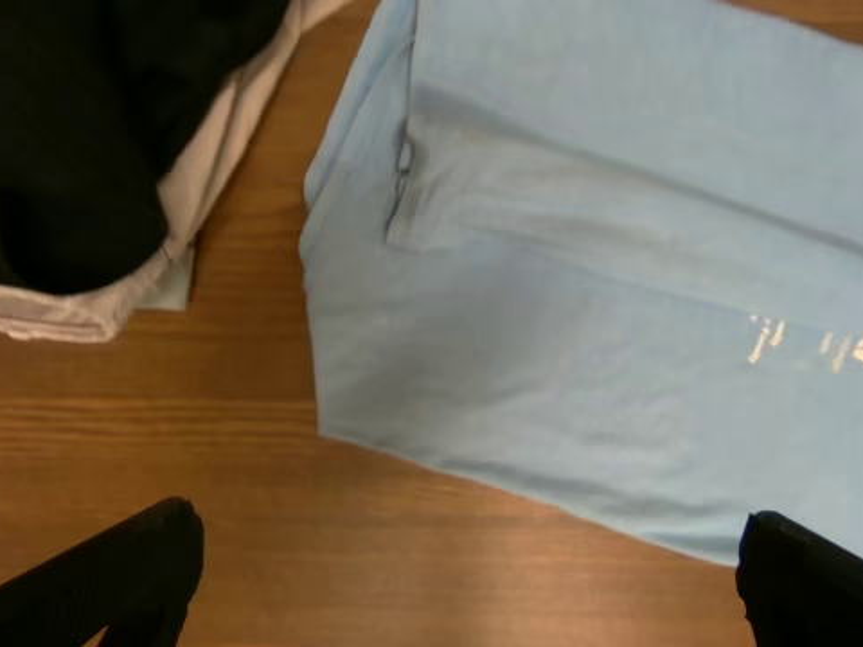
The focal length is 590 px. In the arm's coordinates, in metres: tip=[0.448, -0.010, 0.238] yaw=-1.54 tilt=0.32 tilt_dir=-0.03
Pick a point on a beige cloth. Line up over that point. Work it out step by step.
Beige cloth: at (83, 317)
Going straight down, the gripper lands at: (465, 326)
Error right in the picture ≈ -0.155 m
Error up in the picture ≈ 0.016 m
Picture right, in the arm's axes = (cos(yaw), sin(yaw)) = (cos(-1.54), sin(-1.54)) = (0.031, -1.000)
Picture up, in the arm's axes = (-sin(yaw), cos(yaw)) = (1.000, 0.031)
Move = error right × picture right + error up × picture up = -0.155 × (0.031, -1.000) + 0.016 × (1.000, 0.031) = (0.011, 0.155) m
New position = tip + move = (0.448, -0.010) + (0.011, 0.155) = (0.459, 0.145) m
Length of the move = √(0.011² + 0.155²) = 0.155 m
Lined up to begin with (within 0.02 m)? 0.155 ≥ 0.02, so no
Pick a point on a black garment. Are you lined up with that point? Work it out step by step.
Black garment: at (60, 90)
Going straight down, the gripper lands at: (465, 326)
Error right in the picture ≈ -0.131 m
Error up in the picture ≈ 0.095 m
Picture right, in the arm's axes = (cos(yaw), sin(yaw)) = (cos(-1.54), sin(-1.54)) = (0.031, -1.000)
Picture up, in the arm's axes = (-sin(yaw), cos(yaw)) = (1.000, 0.031)
Move = error right × picture right + error up × picture up = -0.131 × (0.031, -1.000) + 0.095 × (1.000, 0.031) = (0.091, 0.134) m
New position = tip + move = (0.448, -0.010) + (0.091, 0.134) = (0.539, 0.124) m
Length of the move = √(0.091² + 0.134²) = 0.162 m
Lined up (within 0.02 m)? 0.162 ≥ 0.02, so no
